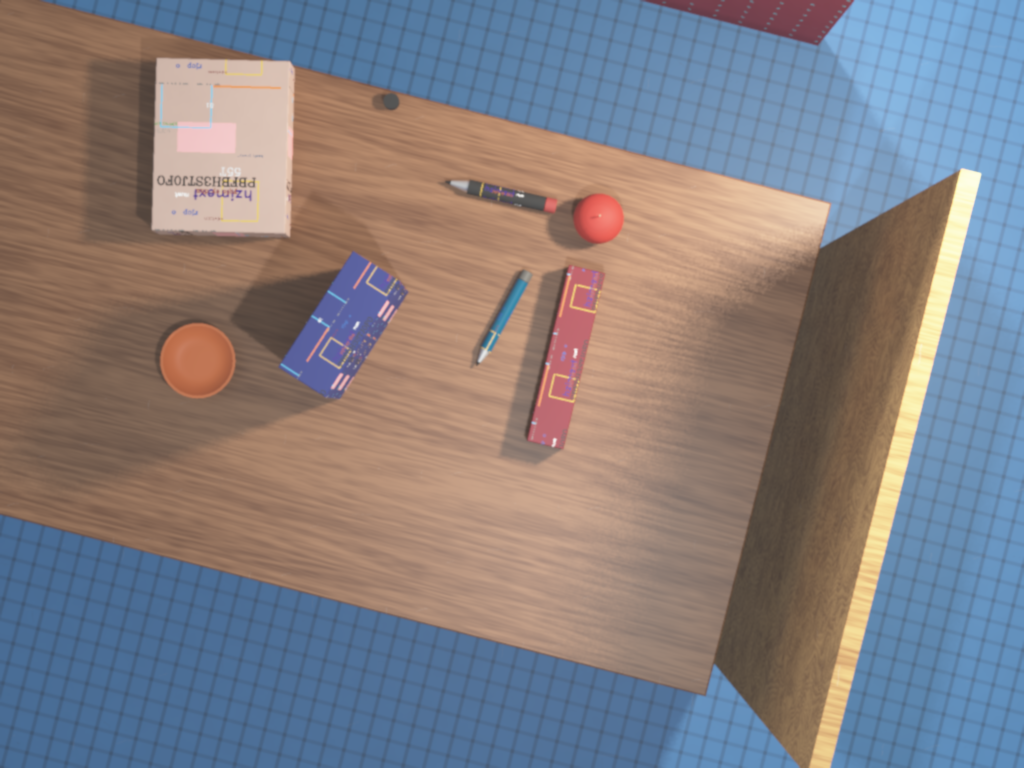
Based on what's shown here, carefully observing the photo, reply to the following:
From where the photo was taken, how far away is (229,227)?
2.526m

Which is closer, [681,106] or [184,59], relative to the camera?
[184,59]

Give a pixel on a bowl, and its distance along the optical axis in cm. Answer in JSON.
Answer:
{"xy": [197, 360], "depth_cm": 257.7}

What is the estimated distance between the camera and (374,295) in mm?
2377

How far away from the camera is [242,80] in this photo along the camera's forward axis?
252.8 cm

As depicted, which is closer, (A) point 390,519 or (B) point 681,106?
(A) point 390,519

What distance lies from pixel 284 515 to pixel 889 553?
116.0 centimetres

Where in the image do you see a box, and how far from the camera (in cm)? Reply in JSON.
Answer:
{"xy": [223, 147], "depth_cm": 252.7}

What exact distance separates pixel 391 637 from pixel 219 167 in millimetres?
1058

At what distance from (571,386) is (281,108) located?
0.472 meters

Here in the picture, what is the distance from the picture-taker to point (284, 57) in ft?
11.035

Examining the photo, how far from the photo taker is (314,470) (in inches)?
101.55

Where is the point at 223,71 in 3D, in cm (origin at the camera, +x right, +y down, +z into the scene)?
(-33.9, -36.7, 252.9)

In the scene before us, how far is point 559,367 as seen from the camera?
100.15 inches

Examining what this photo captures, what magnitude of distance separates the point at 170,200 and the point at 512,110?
3.120 feet

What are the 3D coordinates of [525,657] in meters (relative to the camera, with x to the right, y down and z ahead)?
(0.021, 0.425, 3.348)

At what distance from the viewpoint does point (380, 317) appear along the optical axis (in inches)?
95.54

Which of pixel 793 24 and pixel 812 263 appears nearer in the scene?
pixel 812 263

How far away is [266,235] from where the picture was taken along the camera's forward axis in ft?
8.402
